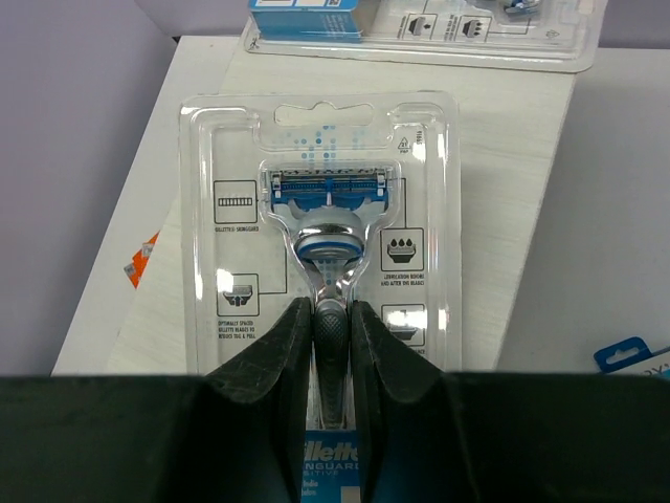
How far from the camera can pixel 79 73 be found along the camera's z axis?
0.668 metres

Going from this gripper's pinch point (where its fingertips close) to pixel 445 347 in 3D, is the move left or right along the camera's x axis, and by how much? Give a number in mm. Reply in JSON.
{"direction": "right", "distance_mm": 47}

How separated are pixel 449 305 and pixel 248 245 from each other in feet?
0.276

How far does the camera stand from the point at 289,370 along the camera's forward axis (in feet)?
0.269

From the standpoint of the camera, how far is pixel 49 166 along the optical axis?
25.95 inches

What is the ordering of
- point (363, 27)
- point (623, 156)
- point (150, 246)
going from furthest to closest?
point (150, 246) > point (623, 156) > point (363, 27)

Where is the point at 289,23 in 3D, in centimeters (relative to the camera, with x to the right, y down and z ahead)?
(-2.5, -13.0, 23.5)

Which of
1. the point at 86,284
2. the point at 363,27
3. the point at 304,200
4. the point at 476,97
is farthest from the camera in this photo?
the point at 86,284

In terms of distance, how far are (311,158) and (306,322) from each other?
7.2 centimetres

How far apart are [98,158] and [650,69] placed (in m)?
0.848

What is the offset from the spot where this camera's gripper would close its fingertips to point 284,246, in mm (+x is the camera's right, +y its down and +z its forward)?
(-16, -20, 15)

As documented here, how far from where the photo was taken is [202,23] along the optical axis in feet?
2.419

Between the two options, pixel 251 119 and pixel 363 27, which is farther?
pixel 363 27

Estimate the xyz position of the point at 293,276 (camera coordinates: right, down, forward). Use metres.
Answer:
(-0.016, 0.010, 0.164)

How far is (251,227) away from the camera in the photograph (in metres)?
0.167

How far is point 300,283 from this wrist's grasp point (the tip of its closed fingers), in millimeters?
19

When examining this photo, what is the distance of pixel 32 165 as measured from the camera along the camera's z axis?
0.636 metres

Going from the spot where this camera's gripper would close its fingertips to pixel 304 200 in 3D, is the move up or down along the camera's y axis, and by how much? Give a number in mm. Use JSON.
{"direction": "up", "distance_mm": 38}

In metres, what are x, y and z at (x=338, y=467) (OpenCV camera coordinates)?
(0.002, 0.073, 0.136)

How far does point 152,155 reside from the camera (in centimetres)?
74.1

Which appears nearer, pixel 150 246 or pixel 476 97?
pixel 476 97

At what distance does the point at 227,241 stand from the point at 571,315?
0.440 m

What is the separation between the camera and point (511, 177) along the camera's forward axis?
0.185 metres

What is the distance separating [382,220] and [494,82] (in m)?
0.099

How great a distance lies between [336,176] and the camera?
16.0 centimetres

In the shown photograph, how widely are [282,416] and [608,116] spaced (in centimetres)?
59.4

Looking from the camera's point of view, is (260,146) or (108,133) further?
(108,133)
